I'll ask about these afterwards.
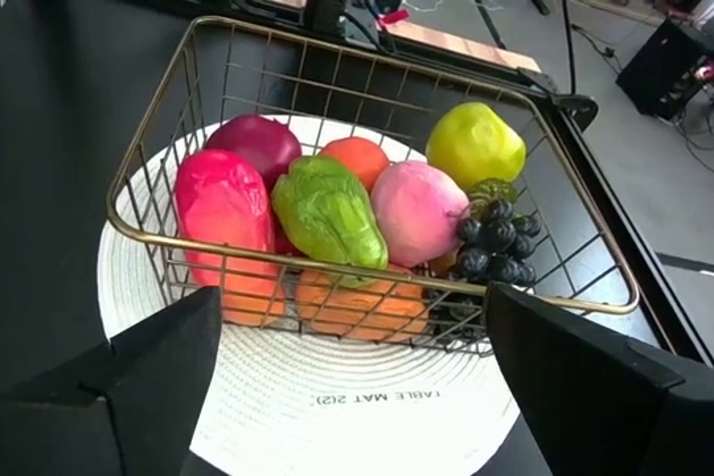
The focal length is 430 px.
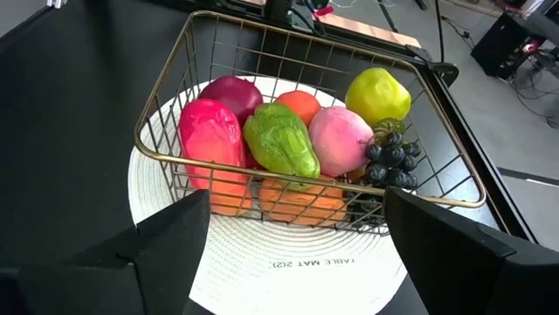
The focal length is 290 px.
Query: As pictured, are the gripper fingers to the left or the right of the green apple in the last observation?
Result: left
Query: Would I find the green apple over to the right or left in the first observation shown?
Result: right
